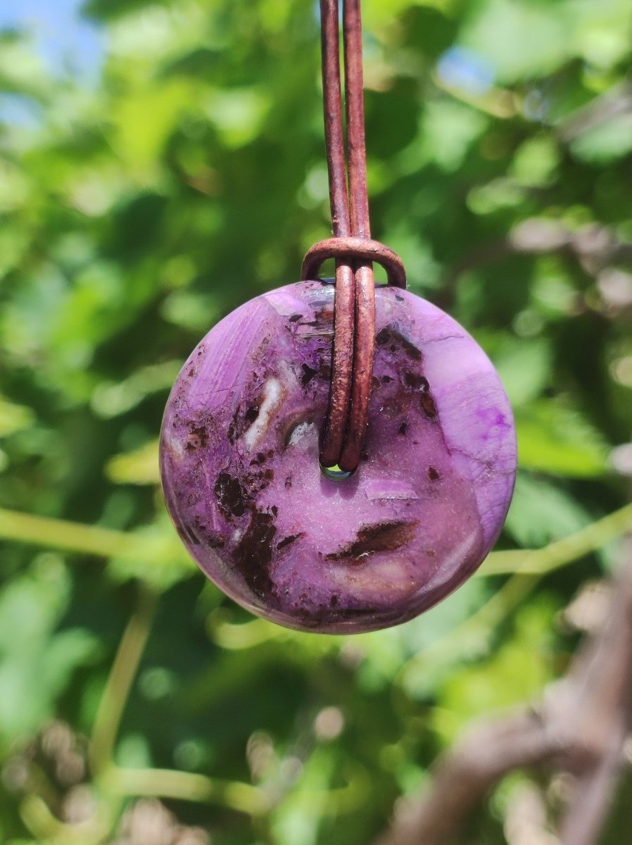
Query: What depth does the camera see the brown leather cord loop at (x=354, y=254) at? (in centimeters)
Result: 13.1
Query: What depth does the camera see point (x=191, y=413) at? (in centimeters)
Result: 13.3
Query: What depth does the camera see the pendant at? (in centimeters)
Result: 12.9
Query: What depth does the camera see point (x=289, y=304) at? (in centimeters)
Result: 13.4
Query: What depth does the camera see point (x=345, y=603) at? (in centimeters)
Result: 12.9
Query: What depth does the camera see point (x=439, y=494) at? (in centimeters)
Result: 13.1
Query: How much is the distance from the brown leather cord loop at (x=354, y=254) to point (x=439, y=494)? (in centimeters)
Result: 2.9
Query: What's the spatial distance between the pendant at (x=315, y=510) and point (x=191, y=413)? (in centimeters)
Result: 1.8
